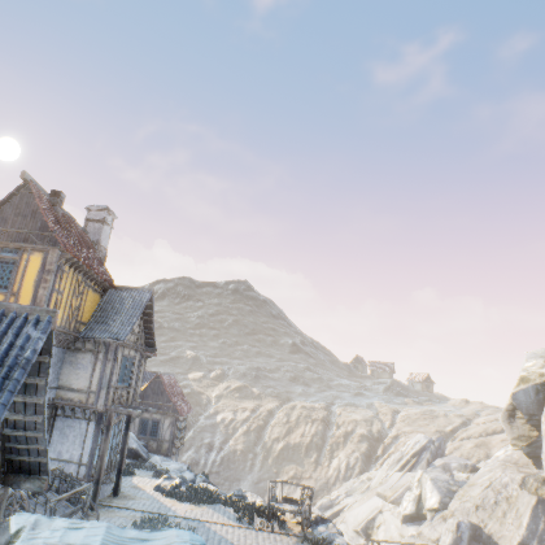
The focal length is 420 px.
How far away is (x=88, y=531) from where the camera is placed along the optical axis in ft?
22.5

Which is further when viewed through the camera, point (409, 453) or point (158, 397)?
point (409, 453)

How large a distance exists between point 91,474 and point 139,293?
8.43m

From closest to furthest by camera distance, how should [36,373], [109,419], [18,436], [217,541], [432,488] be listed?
[36,373] < [18,436] < [217,541] < [109,419] < [432,488]

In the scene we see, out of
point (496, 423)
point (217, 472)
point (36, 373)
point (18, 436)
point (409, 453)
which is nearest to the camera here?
point (36, 373)

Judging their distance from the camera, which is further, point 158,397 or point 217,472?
point 217,472

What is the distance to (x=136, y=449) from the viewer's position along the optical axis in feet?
93.1

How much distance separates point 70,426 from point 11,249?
28.1 ft

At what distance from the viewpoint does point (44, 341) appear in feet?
21.6

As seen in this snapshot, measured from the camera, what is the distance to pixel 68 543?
20.6 feet

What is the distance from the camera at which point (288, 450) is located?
61.9m

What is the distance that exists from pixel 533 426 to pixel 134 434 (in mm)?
31891

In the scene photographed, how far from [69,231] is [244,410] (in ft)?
198

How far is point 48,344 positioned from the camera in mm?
6626

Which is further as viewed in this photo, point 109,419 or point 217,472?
point 217,472

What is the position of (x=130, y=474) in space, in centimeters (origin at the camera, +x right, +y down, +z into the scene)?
(-856, 1183, 2459)

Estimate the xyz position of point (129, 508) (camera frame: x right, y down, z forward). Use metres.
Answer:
(-6.52, 10.42, 18.67)

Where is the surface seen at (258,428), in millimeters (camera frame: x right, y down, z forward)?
(-2739, 24126, 66941)

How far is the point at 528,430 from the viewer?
3912 centimetres

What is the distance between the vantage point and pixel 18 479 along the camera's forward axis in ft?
25.3

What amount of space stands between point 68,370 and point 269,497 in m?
10.9

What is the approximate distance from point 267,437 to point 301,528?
156 feet

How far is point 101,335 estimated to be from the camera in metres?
18.7
